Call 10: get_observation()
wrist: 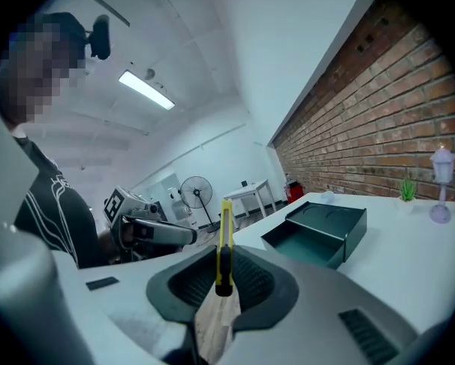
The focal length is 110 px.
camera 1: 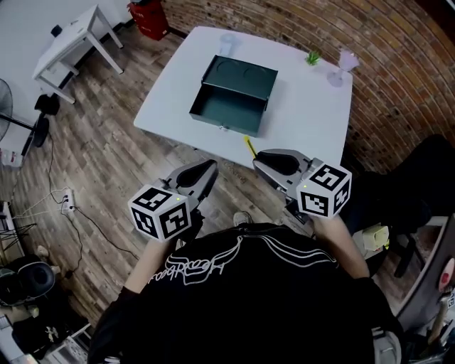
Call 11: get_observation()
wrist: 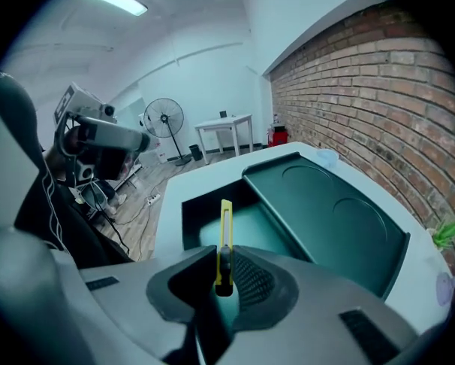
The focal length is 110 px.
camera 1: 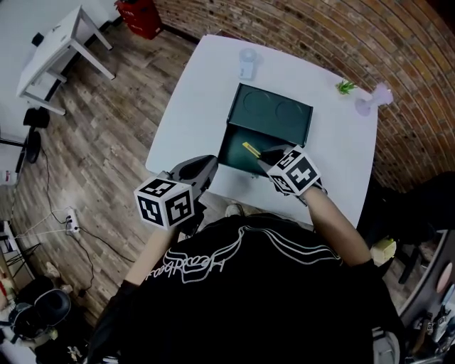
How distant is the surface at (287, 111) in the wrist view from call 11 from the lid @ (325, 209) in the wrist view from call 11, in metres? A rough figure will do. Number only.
1.6
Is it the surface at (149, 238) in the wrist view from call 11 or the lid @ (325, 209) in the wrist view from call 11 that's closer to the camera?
lid @ (325, 209) in the wrist view from call 11
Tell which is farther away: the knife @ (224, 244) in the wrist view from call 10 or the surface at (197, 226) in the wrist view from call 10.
surface at (197, 226) in the wrist view from call 10
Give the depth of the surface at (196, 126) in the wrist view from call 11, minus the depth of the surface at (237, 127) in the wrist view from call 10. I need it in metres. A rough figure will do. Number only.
-0.8
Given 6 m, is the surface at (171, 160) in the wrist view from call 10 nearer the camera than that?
Yes.
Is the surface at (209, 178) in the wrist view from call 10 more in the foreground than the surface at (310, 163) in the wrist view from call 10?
No.
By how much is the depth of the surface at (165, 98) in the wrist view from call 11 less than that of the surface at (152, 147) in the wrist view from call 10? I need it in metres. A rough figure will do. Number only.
1.2
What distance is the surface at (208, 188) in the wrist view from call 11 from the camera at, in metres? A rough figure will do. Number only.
0.3
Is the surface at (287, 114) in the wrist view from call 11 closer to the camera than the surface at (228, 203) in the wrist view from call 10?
No.
